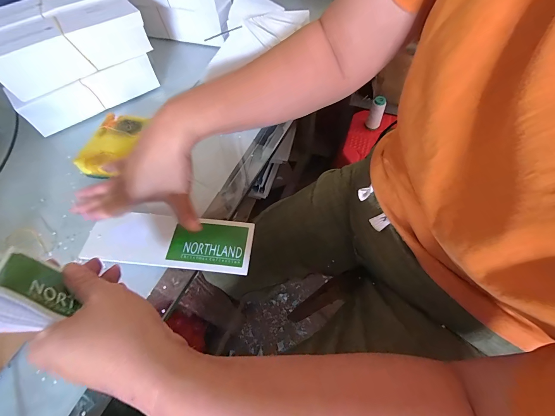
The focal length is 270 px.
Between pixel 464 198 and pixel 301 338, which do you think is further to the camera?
pixel 301 338

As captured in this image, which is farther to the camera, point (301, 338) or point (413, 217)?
point (301, 338)

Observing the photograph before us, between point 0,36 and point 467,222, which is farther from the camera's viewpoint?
point 0,36

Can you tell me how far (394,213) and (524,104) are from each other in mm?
167

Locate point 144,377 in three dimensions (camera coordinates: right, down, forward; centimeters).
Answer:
(-7.5, 9.6, 15.3)

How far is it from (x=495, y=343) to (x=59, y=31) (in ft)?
2.063

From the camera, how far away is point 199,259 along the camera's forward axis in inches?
12.47

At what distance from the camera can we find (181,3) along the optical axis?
505 millimetres

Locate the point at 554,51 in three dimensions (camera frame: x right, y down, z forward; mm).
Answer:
(135, -77, 132)

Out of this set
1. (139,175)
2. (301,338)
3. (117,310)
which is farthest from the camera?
(301,338)

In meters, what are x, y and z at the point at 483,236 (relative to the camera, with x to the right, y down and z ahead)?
(0.129, 0.018, 0.170)

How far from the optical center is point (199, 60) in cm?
53.3

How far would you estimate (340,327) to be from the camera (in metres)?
0.316

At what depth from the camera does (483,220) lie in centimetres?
17.2

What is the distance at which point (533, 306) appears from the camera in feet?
0.472

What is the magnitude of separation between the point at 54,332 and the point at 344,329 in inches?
10.41

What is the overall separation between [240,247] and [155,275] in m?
0.107

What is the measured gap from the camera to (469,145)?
0.187m

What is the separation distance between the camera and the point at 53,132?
424 mm

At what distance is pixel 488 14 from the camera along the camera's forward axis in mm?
161

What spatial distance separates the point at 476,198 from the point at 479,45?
97 millimetres

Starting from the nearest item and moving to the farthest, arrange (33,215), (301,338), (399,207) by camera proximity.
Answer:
(399,207) → (33,215) → (301,338)

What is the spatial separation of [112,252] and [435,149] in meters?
0.355
